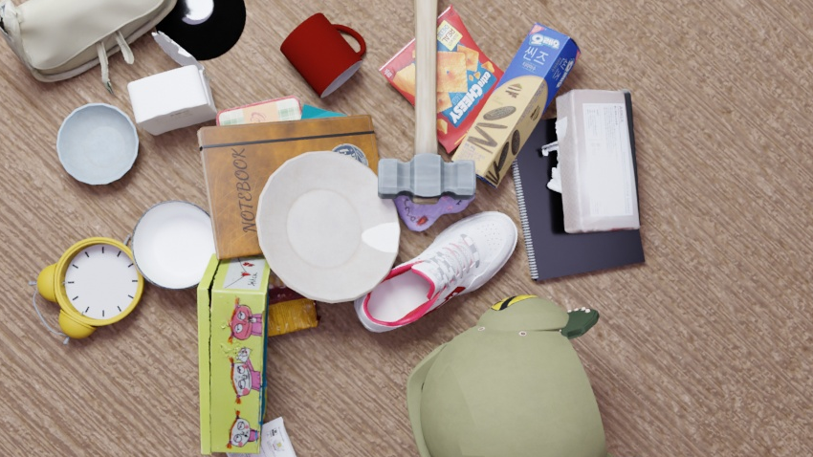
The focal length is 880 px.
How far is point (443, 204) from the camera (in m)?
1.128
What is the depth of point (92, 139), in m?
1.134
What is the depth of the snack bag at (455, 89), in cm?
114.9
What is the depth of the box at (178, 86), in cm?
112.2
